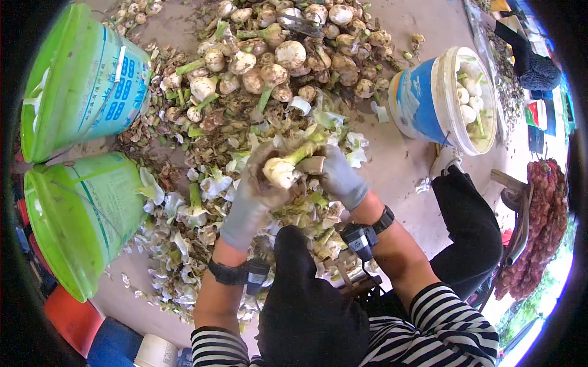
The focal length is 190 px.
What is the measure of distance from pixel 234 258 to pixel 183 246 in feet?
0.875

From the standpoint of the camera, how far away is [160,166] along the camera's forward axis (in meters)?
0.418

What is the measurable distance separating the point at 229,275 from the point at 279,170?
0.614 feet

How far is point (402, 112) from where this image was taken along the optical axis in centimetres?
42.8

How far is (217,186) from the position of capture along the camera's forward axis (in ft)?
1.356

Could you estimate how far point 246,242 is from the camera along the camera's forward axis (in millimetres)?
275

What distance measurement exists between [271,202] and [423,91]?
401mm

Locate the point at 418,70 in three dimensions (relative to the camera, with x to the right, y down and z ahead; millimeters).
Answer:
(298, -259, 329)

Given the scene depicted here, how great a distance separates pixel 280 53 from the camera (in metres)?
0.320

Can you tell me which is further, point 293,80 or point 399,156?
point 399,156

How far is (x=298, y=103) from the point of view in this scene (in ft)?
1.268

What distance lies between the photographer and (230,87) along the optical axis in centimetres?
36.3

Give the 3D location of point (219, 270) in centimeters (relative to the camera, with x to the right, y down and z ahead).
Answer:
(-12.2, 14.9, 25.3)

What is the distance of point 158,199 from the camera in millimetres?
414

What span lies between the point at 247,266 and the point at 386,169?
1.514 feet

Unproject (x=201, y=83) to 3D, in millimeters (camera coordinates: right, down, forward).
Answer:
(-200, -198, 326)

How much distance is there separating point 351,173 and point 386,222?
103 millimetres

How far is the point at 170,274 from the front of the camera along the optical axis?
430 millimetres

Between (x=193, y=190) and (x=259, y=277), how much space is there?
29.0 centimetres
